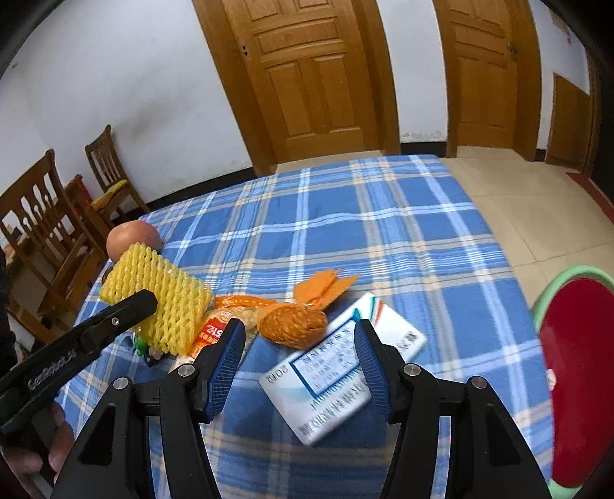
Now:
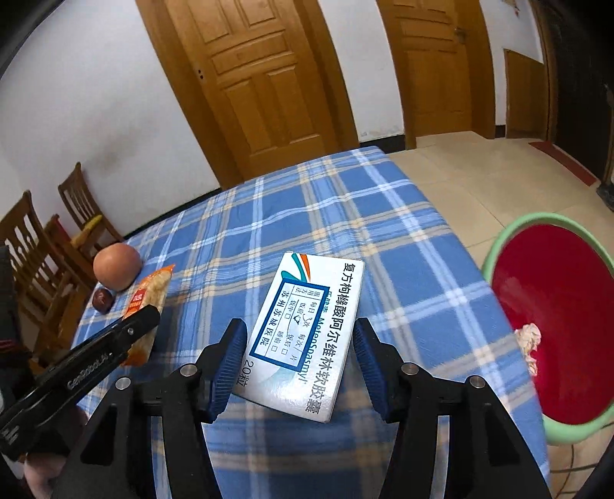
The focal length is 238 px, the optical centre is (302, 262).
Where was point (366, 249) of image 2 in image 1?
[428, 282]
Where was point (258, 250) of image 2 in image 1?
[301, 258]
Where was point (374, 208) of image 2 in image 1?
[438, 232]
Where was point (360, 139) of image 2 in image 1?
[401, 139]
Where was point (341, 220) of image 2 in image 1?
[401, 239]
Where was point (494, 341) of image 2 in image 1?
[534, 405]
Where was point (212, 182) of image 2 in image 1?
[244, 160]
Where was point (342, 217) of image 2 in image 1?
[402, 236]
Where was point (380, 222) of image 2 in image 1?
[444, 251]
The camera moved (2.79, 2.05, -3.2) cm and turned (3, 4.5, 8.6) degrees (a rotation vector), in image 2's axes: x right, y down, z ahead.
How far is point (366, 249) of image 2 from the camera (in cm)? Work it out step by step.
In image 1: (428, 282)
Lens distortion: too large to triangulate
Estimated depth ~ 19.4 cm
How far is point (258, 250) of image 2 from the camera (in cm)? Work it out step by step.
In image 1: (301, 258)
Lens distortion: small
With the camera's turn undone = (301, 258) rotated by (-3, -4.5, -8.6) degrees = (283, 272)
Parallax in x = 283 - 258 = 25 px
Pixels from centre = 283 - 302 = -19 px
Depth = (focal length * move right - pixels from centre * move ahead) / parallax = (238 * 2.79 - (-19) * (-3.2)) / 25 = (664.02 - 60.8) / 25 = 603.22 / 25 = 24.1 cm
